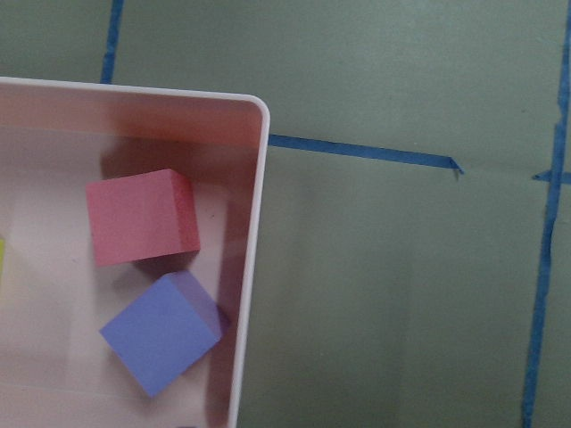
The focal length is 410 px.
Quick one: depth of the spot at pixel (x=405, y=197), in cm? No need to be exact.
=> ~35 centimetres
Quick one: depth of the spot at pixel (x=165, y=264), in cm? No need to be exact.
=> ~35 centimetres
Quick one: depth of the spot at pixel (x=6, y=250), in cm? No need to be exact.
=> ~35 centimetres
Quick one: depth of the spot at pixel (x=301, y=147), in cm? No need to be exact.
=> ~36 centimetres
